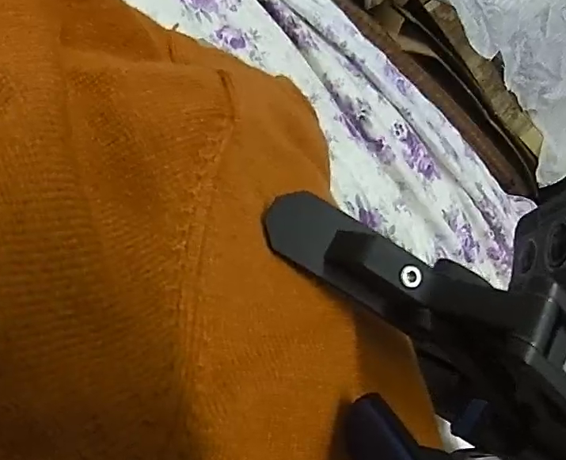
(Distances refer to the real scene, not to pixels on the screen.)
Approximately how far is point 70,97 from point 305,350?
0.076m

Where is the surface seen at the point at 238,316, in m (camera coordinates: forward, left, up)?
(0.101, 0.009, -0.018)

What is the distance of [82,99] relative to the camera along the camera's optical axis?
8.4cm

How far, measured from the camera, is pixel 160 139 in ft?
0.308

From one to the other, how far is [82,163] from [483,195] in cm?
44.6

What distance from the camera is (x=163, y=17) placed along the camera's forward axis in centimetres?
23.6

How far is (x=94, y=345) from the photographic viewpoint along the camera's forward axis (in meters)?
0.067

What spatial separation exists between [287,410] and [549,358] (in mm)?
62

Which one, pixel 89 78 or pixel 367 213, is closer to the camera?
pixel 89 78

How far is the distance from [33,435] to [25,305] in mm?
19

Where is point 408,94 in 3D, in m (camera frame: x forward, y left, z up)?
(0.429, -0.120, 0.122)

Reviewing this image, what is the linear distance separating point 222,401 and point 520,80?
0.734 metres

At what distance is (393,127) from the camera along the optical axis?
1.247ft

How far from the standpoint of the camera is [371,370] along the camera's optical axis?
13.0 cm

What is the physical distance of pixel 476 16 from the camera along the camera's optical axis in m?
0.544

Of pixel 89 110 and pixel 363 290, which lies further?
pixel 363 290

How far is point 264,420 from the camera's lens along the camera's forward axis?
0.317ft

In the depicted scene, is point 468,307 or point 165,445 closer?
point 165,445

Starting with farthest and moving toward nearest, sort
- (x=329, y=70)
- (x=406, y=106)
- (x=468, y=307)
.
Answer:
(x=406, y=106)
(x=329, y=70)
(x=468, y=307)

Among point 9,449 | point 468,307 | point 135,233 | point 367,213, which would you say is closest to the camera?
point 9,449

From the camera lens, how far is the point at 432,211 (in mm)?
376

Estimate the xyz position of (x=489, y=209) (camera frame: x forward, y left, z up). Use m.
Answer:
(0.458, -0.209, 0.023)
